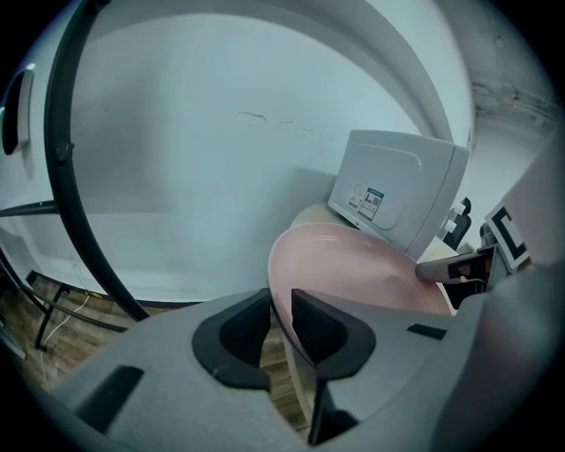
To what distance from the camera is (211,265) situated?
519 mm

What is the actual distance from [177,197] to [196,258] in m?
0.258

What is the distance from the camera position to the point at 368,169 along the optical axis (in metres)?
0.270

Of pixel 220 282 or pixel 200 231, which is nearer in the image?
pixel 200 231

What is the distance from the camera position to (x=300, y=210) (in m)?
0.518

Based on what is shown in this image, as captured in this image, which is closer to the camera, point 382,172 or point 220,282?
point 382,172

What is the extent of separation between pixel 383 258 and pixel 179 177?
21.54 inches

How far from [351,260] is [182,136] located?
20.11 inches

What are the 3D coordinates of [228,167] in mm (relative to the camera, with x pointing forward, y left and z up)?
(371, 165, 174)

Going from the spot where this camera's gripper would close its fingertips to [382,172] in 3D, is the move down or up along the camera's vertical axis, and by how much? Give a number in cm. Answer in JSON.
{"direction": "up", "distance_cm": 16.5}

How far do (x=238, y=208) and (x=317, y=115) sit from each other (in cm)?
41.9

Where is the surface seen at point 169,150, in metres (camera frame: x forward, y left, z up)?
(0.290, 0.328, 0.216)

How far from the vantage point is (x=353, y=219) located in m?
0.321

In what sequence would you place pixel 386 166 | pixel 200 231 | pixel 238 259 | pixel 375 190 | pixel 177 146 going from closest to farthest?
pixel 386 166, pixel 375 190, pixel 177 146, pixel 200 231, pixel 238 259

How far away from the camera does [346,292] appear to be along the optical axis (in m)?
0.159

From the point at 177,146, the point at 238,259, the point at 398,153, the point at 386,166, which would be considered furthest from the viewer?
the point at 238,259

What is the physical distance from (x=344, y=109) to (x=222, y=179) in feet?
1.660

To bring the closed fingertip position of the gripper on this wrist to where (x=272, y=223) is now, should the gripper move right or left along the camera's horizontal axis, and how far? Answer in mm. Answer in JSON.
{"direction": "left", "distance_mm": 46}

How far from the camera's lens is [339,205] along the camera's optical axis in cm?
36.8

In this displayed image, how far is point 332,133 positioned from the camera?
1.347 ft

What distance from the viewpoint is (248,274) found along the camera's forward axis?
606mm

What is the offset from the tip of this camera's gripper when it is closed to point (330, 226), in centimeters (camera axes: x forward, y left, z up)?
(9.5, -6.9, 5.0)

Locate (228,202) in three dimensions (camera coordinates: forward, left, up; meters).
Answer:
(0.421, 0.180, 0.072)

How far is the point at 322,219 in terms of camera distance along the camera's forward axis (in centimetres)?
36.3

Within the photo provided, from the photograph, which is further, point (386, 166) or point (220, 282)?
point (220, 282)

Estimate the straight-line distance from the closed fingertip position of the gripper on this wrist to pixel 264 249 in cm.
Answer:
45.8

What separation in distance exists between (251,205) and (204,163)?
0.200m
